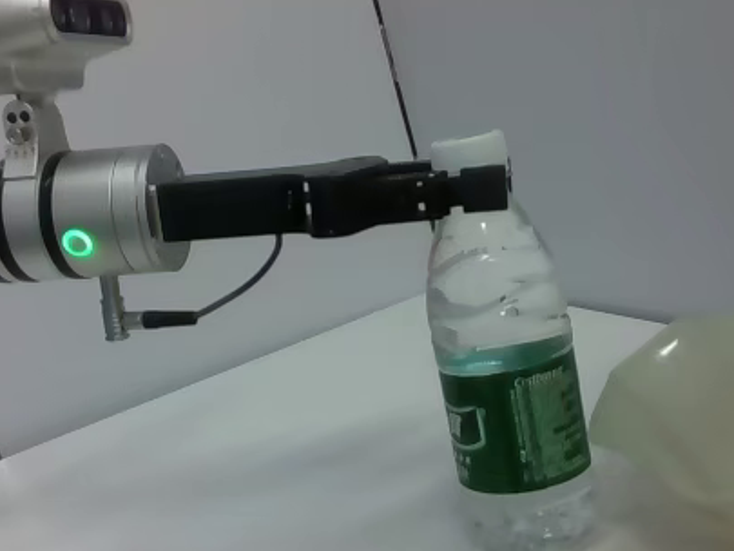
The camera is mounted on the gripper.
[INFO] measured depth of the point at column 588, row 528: 18.7 in
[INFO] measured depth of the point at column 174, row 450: 28.9 in
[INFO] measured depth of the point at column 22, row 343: 32.8 in
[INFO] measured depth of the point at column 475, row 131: 33.6 in
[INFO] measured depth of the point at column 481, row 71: 32.4 in
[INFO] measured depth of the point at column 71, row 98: 32.5 in
